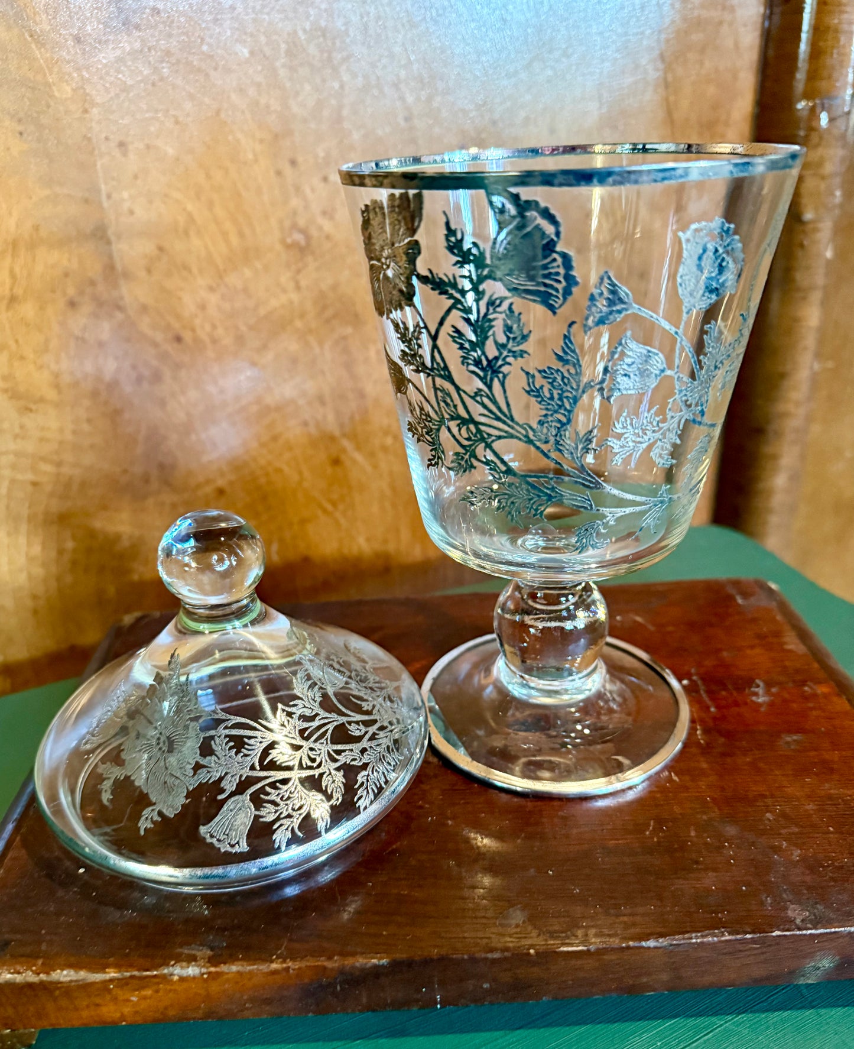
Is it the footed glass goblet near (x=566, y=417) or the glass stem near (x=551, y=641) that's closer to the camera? The footed glass goblet.
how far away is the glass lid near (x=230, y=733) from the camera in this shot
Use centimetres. 32.6 cm.
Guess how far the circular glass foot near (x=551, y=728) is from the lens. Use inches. 14.6 in.
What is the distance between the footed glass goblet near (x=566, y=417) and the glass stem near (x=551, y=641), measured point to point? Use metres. 0.090 m.
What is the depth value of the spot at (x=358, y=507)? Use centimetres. 48.7 cm.
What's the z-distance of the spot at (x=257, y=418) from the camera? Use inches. 17.9 in.
